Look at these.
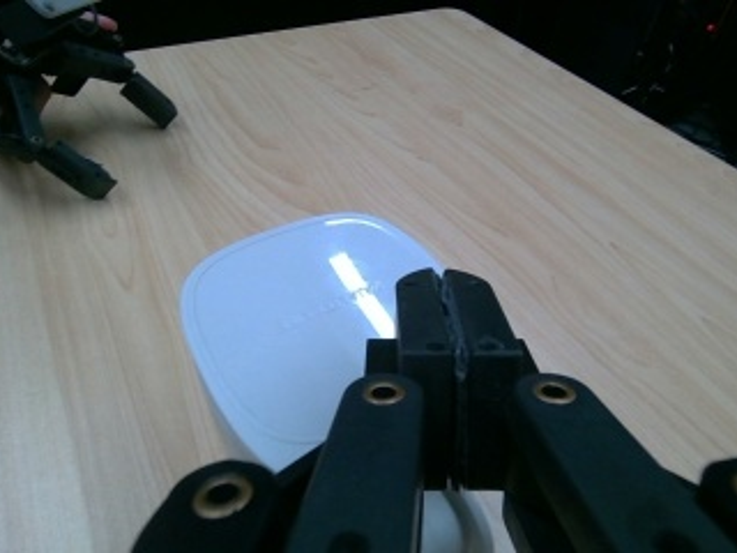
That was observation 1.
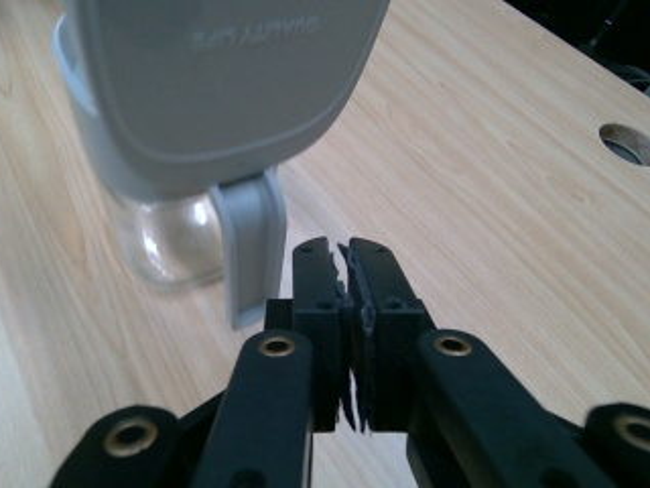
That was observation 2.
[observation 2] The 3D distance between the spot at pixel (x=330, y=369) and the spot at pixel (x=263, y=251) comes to 0.08 m.
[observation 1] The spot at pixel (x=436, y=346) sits 0.08 m from the camera.
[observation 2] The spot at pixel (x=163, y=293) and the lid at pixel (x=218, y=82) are 0.14 m apart.
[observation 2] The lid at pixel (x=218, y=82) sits 0.10 m from the camera.
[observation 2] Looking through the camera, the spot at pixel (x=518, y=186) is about 0.31 m away.
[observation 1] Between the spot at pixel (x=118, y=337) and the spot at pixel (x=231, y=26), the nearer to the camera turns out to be the spot at pixel (x=118, y=337).
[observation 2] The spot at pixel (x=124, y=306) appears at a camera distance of 0.20 m.
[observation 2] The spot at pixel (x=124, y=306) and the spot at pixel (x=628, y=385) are 0.26 m apart.
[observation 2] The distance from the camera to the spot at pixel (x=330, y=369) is 0.08 m.
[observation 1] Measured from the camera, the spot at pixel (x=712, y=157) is 0.43 m away.
